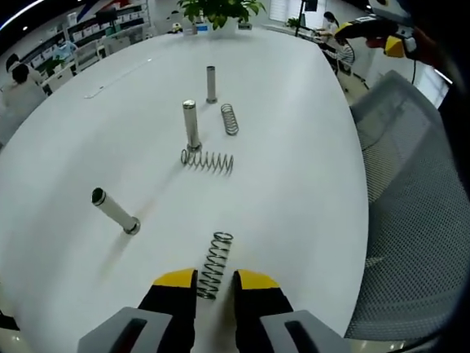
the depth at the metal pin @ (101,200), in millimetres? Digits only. 90
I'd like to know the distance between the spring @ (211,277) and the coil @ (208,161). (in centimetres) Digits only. 11
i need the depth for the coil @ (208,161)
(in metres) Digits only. 0.18
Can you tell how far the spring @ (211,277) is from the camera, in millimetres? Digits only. 121
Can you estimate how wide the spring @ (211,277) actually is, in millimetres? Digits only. 15
